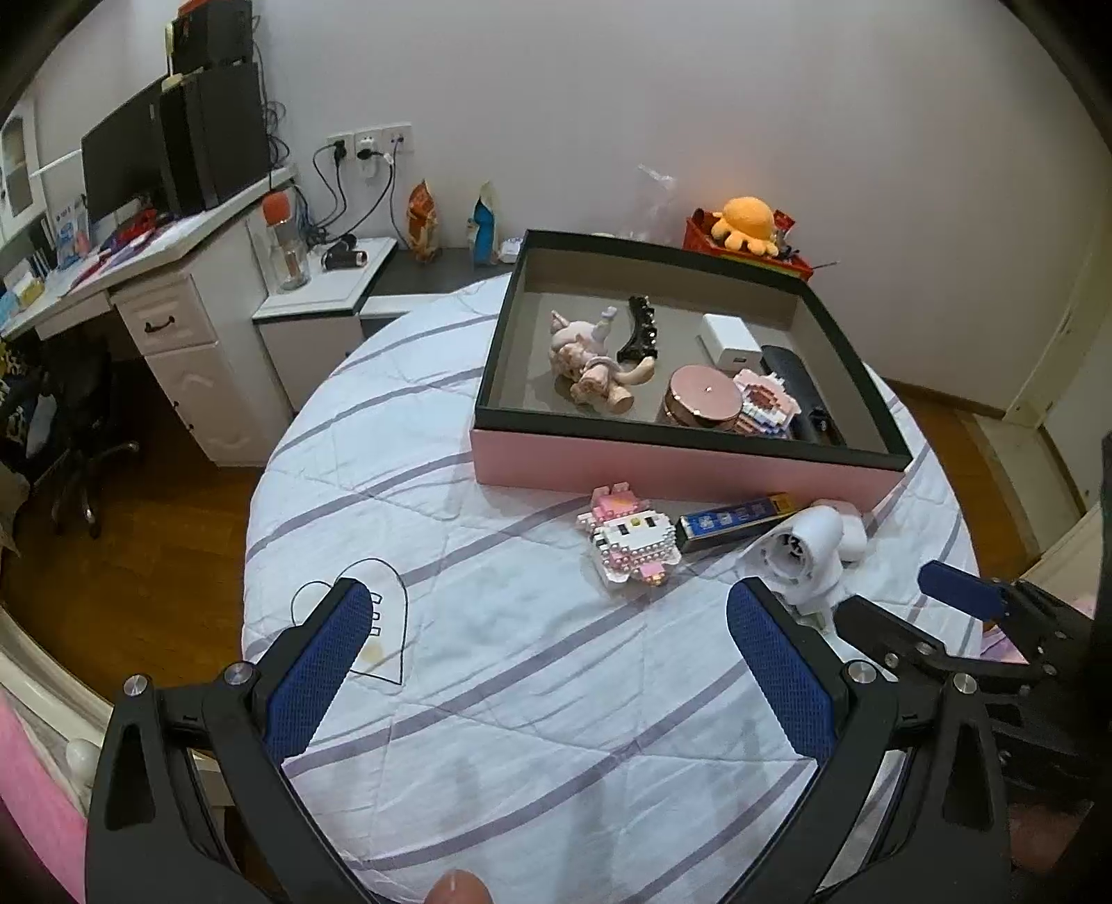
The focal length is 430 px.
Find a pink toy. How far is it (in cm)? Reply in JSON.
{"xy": [631, 535], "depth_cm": 20.5}
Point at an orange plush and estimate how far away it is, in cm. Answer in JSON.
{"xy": [747, 224], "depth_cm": 88.7}
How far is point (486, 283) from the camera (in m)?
0.390
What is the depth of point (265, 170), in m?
0.764
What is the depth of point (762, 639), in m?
0.085
